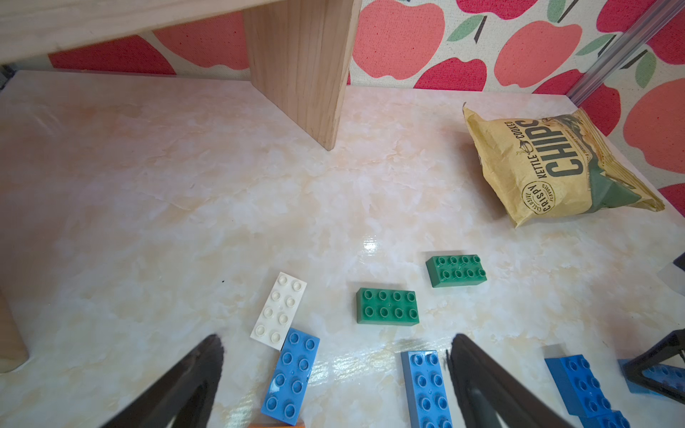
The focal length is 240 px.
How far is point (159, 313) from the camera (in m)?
0.238
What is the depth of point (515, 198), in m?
0.334
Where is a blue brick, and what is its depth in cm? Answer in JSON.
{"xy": [290, 376], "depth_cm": 21.2}
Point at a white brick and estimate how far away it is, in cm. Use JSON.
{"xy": [279, 311], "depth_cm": 23.7}
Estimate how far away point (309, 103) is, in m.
0.354
